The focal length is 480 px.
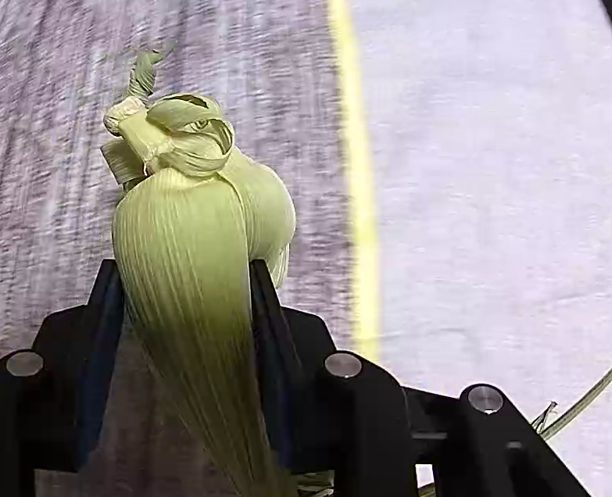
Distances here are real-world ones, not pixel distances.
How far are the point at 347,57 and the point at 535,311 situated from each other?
159mm

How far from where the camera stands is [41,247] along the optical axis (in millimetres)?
197

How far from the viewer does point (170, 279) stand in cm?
10.0

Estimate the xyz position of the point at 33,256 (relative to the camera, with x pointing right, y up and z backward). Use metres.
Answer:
(-0.123, -0.007, -0.195)

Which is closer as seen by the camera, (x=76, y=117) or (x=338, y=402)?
(x=338, y=402)

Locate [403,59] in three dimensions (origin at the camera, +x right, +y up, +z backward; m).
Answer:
(0.056, 0.097, -0.240)

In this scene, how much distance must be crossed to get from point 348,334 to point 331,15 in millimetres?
167

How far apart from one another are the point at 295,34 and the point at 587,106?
182 mm

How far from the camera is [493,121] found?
0.235 metres

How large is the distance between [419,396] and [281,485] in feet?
0.168

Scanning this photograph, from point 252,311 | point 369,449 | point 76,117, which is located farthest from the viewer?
point 76,117

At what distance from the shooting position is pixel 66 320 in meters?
0.088

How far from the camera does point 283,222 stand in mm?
131

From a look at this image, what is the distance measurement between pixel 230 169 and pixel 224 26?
0.159 m

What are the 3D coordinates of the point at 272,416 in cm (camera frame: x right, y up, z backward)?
(-0.5, -3.0, -8.3)

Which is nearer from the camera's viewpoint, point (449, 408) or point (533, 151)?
point (449, 408)

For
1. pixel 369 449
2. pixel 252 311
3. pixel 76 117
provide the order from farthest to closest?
pixel 76 117 > pixel 252 311 > pixel 369 449

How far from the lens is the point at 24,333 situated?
0.185 meters

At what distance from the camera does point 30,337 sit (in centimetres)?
18.5

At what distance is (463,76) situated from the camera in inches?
9.46

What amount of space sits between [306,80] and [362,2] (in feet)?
0.217

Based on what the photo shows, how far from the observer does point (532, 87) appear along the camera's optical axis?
24.4cm

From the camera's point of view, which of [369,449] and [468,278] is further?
[468,278]
